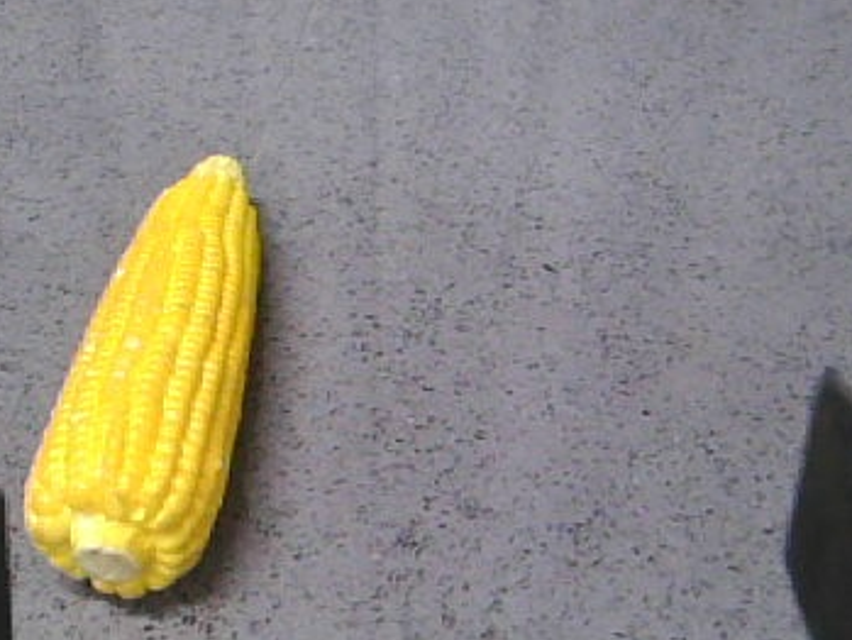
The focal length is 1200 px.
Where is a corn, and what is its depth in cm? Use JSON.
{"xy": [128, 477], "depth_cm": 30.5}
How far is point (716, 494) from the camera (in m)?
0.359
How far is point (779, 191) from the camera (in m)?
0.483
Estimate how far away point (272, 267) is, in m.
0.442
